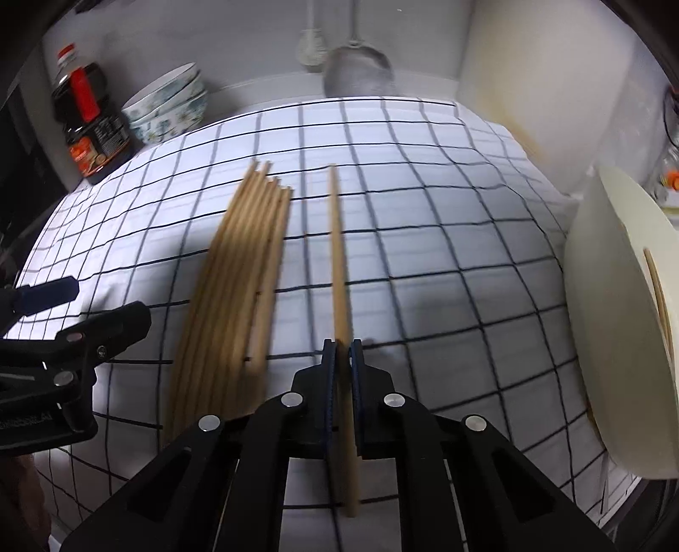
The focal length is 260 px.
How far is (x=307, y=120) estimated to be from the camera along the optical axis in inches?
9.42

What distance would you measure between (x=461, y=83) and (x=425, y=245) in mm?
386

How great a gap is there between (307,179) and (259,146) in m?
0.08

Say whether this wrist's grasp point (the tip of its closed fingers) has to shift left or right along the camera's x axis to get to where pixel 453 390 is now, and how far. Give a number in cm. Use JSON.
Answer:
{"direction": "right", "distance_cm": 5.6}

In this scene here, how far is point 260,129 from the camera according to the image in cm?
23.4

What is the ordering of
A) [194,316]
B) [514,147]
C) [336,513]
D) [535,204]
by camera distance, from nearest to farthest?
[336,513] < [194,316] < [535,204] < [514,147]

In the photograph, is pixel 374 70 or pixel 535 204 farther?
pixel 374 70

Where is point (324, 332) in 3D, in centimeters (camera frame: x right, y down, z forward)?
(-0.8, 2.3, 13.5)

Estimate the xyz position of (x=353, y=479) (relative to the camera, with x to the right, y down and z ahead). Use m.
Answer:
(0.006, 0.088, 0.096)

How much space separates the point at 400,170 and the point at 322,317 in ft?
0.48

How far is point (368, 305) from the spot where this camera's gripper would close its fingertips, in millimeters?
34

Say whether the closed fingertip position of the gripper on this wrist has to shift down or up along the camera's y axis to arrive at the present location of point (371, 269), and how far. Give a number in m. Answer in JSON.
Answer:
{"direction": "up", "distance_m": 0.048}

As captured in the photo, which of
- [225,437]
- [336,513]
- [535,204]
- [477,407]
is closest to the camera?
[225,437]

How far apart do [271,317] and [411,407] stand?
9.3 centimetres

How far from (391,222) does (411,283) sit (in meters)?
0.05

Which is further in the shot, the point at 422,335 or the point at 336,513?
the point at 422,335

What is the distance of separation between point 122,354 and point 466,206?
0.27 meters

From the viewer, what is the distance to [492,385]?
0.12 metres

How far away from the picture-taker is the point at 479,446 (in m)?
0.05

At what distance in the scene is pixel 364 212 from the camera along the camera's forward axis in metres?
0.18

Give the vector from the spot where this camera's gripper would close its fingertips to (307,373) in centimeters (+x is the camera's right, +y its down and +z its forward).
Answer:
(-1.3, -0.5, -3.7)

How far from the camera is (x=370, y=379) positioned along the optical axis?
0.291 feet

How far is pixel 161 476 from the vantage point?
41 mm

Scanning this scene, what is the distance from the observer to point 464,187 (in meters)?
0.19

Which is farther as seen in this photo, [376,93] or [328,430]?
[376,93]

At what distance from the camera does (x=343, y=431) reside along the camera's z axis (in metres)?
0.11

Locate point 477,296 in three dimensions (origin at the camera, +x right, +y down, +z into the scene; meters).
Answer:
(0.083, 0.005, 0.143)
